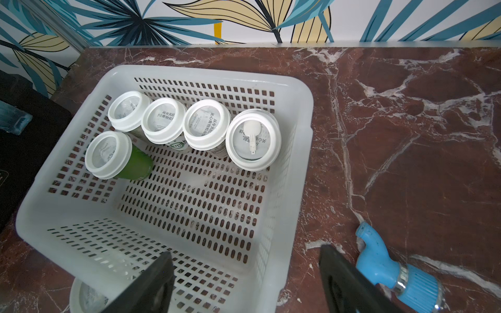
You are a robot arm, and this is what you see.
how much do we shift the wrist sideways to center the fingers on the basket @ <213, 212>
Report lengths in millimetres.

Looks like 54 millimetres to the left.

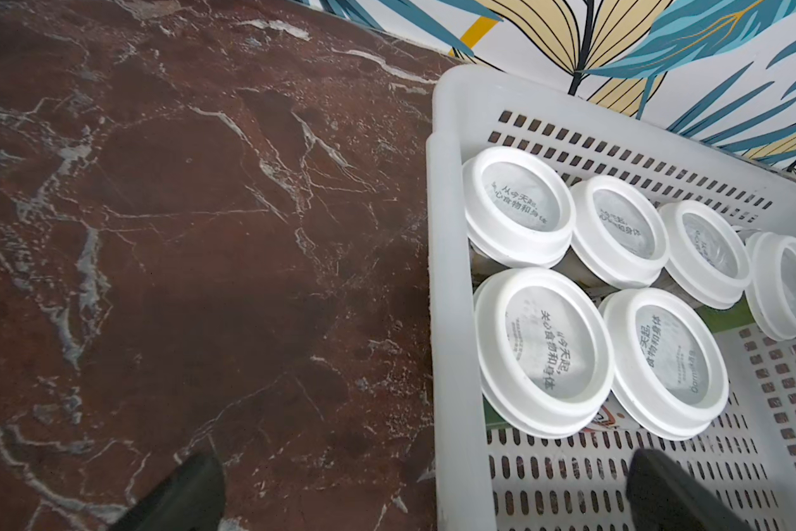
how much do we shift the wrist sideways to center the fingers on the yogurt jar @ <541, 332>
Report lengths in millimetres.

Looks like 56 millimetres to the right.

